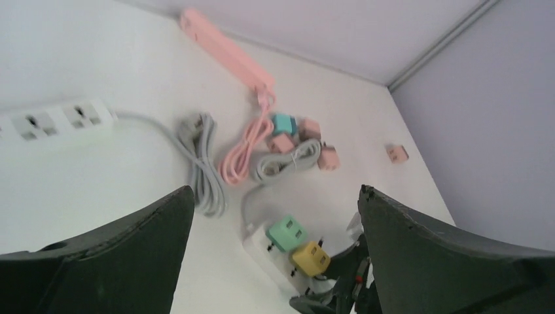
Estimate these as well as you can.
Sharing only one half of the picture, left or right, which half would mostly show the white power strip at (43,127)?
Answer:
left
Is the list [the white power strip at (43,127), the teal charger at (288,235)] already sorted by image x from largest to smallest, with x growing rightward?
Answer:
no
